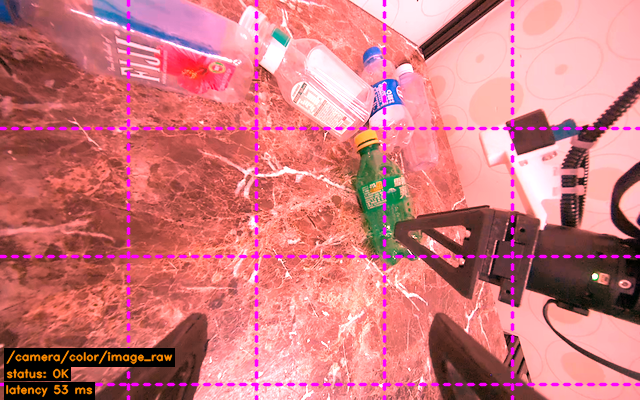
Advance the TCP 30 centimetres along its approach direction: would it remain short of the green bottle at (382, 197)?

No.

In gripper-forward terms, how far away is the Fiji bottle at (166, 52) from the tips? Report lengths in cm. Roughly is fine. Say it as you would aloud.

Twelve centimetres.

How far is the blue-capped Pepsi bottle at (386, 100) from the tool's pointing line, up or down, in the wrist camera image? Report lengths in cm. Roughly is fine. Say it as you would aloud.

Six centimetres up.

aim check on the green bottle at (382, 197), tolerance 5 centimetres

No.

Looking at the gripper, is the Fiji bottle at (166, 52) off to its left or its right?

Left.

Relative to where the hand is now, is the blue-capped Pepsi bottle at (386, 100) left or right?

Right.

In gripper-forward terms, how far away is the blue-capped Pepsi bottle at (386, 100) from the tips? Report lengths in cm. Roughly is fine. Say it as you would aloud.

Twenty-nine centimetres.

